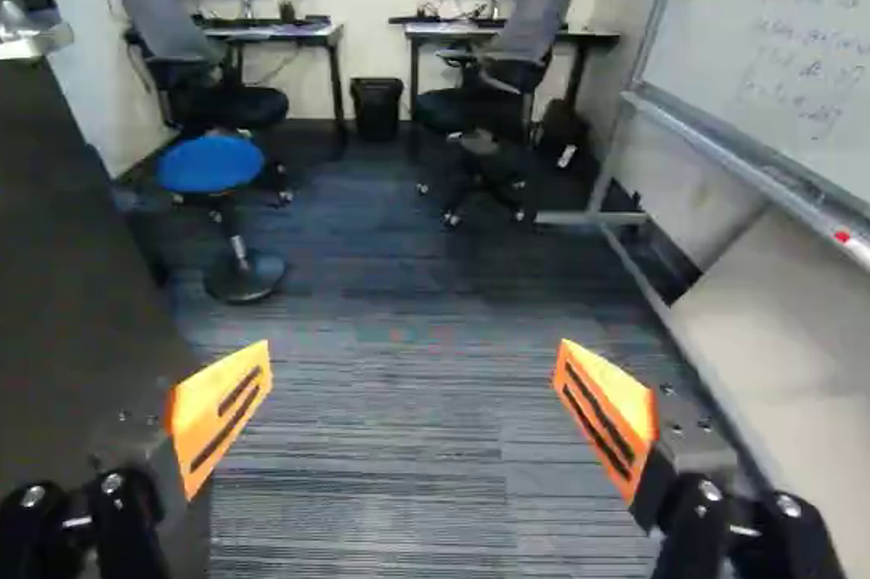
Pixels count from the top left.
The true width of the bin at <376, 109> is 308 millimetres.
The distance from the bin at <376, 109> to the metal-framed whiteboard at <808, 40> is 2269 millimetres.
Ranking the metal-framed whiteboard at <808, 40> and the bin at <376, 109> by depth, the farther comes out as the bin.
